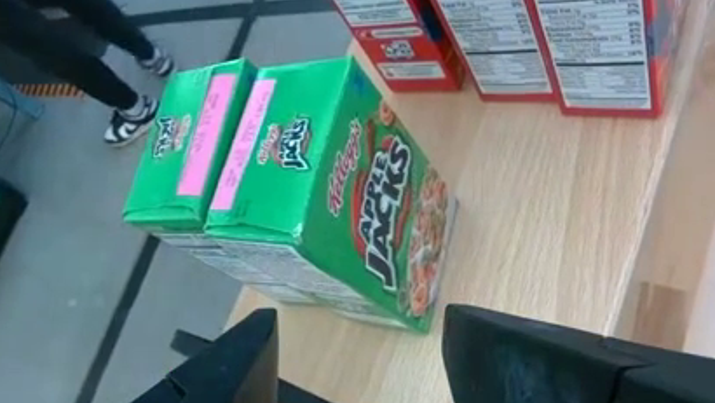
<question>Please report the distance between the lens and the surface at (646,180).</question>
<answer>26.1 centimeters</answer>
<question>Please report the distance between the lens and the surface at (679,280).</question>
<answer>37.5 centimeters</answer>
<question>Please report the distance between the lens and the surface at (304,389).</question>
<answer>28.6 centimeters</answer>
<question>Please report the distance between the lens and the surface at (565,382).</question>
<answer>7.0 centimeters</answer>
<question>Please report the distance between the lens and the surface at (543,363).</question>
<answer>7.5 centimeters</answer>
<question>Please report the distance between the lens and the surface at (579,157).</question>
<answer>27.9 centimeters</answer>
